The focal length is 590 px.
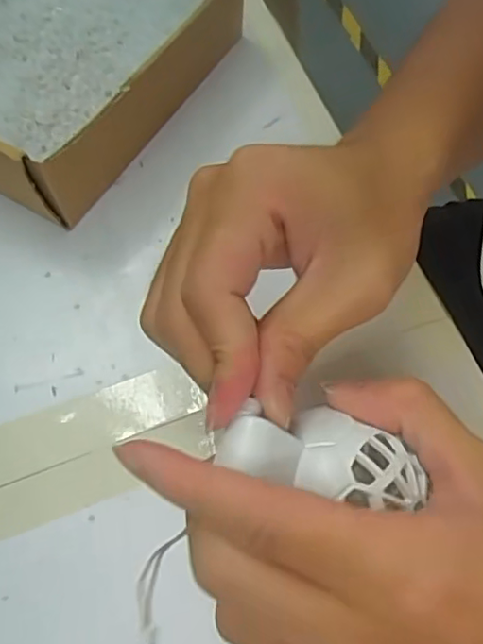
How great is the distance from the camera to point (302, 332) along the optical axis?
0.19 metres

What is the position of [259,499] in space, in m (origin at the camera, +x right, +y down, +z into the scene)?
(0.005, 0.046, 0.161)

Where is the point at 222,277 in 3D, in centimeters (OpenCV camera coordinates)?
(-0.6, -1.4, 17.6)

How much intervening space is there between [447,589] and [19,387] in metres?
0.24

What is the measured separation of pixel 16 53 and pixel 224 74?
0.484 ft

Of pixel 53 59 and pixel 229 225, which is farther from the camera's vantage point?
pixel 53 59

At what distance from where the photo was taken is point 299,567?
0.522ft

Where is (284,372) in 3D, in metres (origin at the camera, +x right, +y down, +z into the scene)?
(0.014, 0.015, 0.188)

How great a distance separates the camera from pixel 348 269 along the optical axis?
0.19 m

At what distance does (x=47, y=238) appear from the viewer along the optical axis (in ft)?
1.18

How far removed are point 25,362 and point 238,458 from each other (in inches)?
7.32

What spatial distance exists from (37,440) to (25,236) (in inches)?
5.07

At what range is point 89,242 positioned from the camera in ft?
1.16

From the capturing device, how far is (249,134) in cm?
38.0

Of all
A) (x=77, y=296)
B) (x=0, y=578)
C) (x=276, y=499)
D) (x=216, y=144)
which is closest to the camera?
(x=276, y=499)

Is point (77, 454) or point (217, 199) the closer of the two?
point (217, 199)

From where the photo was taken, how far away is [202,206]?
0.19m

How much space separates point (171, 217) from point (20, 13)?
20.5 centimetres

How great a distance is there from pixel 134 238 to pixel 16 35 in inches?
7.43

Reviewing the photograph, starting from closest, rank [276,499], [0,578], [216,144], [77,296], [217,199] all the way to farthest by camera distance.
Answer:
1. [276,499]
2. [217,199]
3. [0,578]
4. [77,296]
5. [216,144]

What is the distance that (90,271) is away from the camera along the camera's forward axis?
0.34m

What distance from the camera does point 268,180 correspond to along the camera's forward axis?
0.572ft

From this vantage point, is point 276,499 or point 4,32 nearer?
point 276,499
